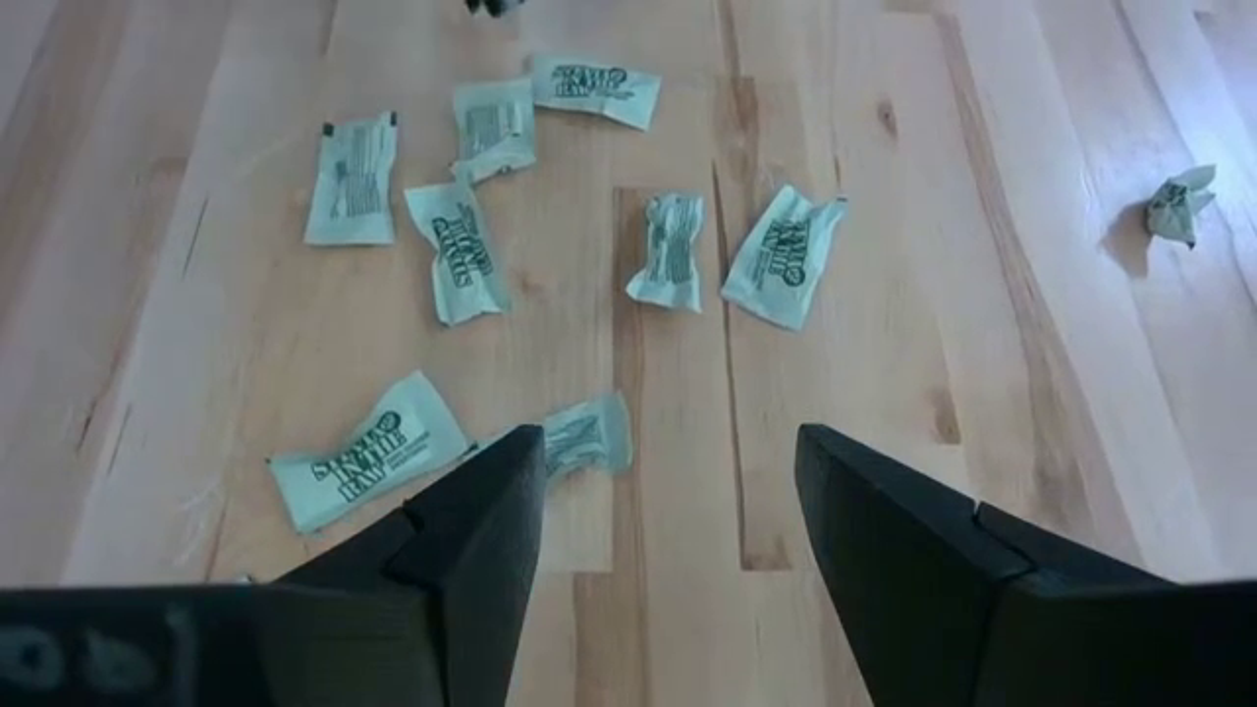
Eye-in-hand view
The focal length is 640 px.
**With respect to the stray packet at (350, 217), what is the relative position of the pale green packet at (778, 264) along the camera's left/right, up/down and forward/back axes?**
Right 17.1 cm, down 1.9 cm, back 0.0 cm

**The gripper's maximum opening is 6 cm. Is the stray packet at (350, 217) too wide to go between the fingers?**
No

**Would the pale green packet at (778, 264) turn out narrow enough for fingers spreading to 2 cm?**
No

